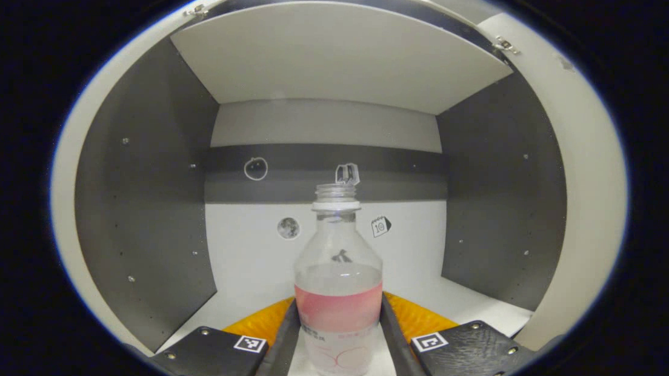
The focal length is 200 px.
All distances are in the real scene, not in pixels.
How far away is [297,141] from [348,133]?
107 millimetres

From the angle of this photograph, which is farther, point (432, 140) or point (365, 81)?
point (432, 140)

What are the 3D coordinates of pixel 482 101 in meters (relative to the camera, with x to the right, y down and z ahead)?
(0.302, -0.209, 0.272)

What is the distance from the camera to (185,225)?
9.56 inches

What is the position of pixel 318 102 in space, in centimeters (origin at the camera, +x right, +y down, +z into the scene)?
(-3.5, -21.6, 39.2)

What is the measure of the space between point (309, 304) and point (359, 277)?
0.130 feet

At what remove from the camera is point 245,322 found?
87 mm

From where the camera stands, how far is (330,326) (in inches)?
3.75

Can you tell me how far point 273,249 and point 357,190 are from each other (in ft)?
0.686

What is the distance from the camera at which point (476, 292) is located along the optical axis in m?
0.268

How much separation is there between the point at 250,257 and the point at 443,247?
437mm

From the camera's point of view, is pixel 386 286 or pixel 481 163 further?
pixel 386 286

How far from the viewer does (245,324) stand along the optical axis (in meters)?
0.085

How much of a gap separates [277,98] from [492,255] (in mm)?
574

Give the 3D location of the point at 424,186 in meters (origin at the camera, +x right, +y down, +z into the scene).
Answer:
(0.203, -0.005, 0.404)

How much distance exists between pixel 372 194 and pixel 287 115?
10.10 inches

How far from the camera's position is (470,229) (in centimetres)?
32.6

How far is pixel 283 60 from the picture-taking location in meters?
0.256

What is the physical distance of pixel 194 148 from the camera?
27.8 cm

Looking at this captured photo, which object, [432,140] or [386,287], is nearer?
[386,287]

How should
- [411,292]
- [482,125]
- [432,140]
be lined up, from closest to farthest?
[482,125] < [411,292] < [432,140]

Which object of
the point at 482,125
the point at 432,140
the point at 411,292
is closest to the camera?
the point at 482,125

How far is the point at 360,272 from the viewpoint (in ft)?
0.343
